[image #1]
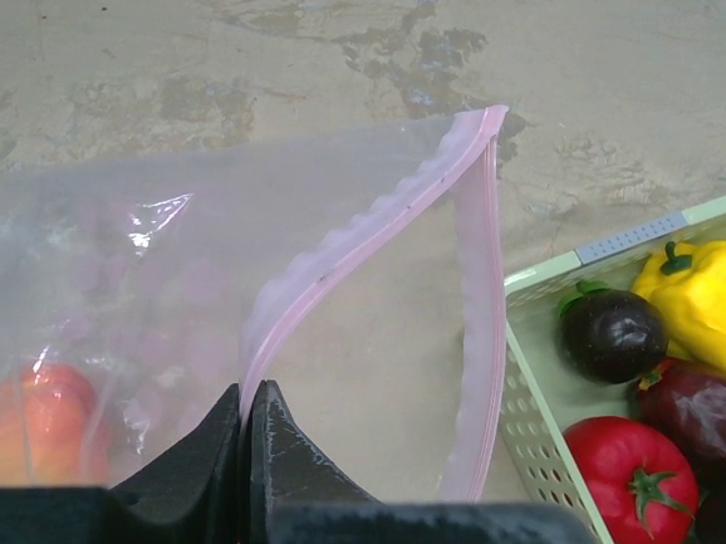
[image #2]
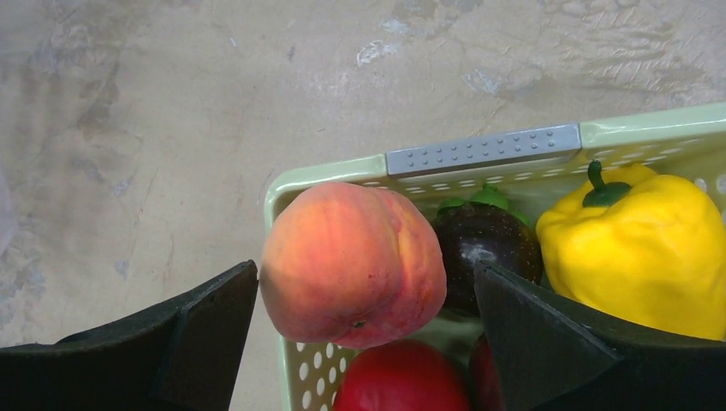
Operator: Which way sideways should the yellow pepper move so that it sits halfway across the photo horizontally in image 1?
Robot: left
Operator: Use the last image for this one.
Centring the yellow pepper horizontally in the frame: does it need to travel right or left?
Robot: left
